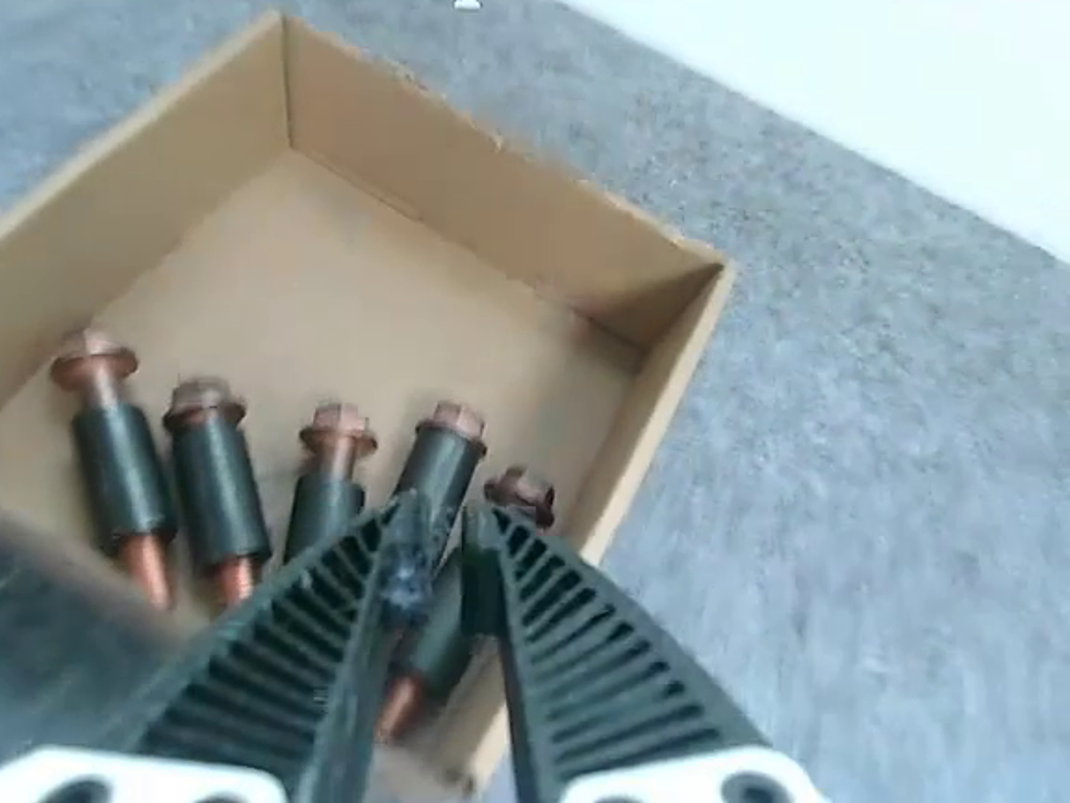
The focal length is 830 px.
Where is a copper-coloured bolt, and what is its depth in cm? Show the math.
Position in the image: (520, 488)
Edge pixels: (496, 477), (552, 509)
Size in the image = √((552 − 496)² + (509 − 477)²) = 64 px
Actual size ≈ 1.7 cm
Depth = focal length × actual size / size in the image = 830 × 1.7 / 64 = 22.0 cm
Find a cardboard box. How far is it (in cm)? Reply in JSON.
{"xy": [297, 229], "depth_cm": 26.3}
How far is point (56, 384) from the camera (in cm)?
21.3
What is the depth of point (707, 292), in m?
0.234
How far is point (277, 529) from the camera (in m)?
0.215
